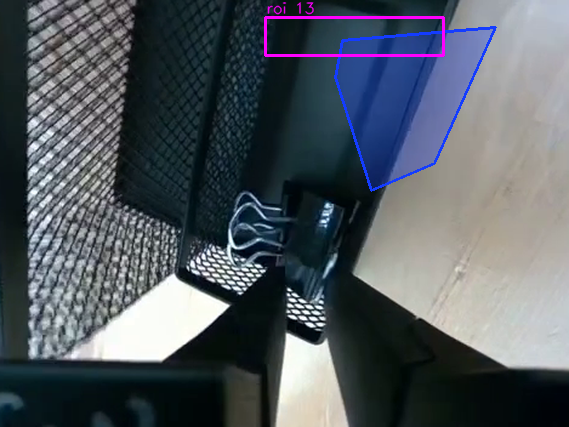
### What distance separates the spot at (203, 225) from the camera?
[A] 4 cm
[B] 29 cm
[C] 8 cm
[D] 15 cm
[D] 15 cm

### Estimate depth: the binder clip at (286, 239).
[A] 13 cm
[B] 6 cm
[A] 13 cm

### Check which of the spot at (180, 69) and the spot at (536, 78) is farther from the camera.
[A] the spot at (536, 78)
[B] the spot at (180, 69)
[B] the spot at (180, 69)

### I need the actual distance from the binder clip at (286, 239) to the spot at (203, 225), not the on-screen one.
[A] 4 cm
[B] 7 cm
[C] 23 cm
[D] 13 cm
[A] 4 cm

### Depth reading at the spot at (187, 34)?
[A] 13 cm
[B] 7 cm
[A] 13 cm

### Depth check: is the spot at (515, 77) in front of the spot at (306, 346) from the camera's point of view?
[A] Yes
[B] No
[A] Yes

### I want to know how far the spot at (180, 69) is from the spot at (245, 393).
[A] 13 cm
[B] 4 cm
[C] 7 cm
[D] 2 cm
[A] 13 cm

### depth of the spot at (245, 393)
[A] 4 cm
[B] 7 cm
[A] 4 cm

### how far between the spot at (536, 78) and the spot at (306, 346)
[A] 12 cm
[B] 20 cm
[A] 12 cm

